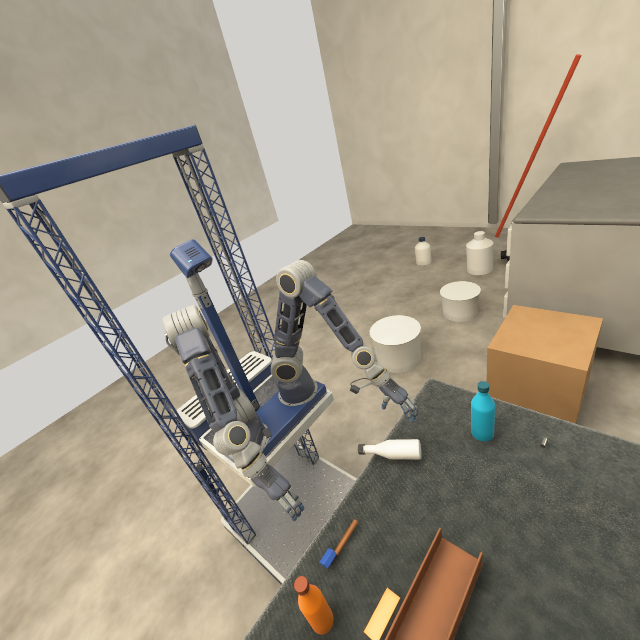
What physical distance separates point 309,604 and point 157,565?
1613 millimetres

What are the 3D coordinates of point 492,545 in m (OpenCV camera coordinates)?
(0.472, 0.617, 0.952)

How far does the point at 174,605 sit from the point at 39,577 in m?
0.962

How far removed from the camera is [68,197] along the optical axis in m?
4.691

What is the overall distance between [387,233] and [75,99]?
458.6 centimetres

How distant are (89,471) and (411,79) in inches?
209.07

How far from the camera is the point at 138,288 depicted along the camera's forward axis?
5595mm

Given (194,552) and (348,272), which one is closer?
(194,552)

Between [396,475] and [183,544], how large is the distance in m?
1.540

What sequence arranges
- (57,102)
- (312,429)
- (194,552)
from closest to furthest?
(194,552) < (312,429) < (57,102)

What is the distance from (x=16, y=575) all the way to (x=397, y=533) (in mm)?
2479

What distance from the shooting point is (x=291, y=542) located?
1.703 meters

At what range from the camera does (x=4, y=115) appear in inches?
160.99

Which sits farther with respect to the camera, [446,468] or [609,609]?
[446,468]

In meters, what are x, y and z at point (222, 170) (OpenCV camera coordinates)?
(-1.762, -2.702, 6.286)

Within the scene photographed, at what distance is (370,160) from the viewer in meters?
5.247

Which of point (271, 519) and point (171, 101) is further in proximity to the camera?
point (171, 101)

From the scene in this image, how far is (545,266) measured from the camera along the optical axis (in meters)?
2.254

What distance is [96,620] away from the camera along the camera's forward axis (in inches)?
70.17

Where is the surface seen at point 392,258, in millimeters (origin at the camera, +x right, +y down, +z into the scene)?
(954, -809, 4574)

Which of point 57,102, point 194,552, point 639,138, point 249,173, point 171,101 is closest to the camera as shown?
point 194,552

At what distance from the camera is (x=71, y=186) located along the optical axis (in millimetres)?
4692

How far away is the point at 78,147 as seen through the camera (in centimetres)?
466.7
